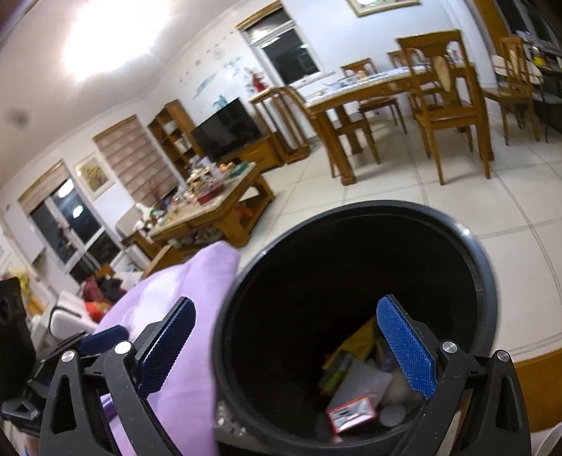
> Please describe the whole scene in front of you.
My two blue-padded fingers are open in front of a black bin that holds a few items, including something yellow and a red and white package. A surface covered in light purple cloth is on the left. Behind them is a tiled room with wooden tables and chairs, a dark television screen and windows, all appearing tilted in my view.
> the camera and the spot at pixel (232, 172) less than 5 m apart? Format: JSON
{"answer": true}
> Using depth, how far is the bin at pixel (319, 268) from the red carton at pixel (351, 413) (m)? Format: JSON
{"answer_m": 0.23}
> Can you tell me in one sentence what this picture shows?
It shows my open gripper over a round black bin with some discarded packaging inside, in a room with wooden furniture.
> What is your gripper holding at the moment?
Nothing; it's empty.
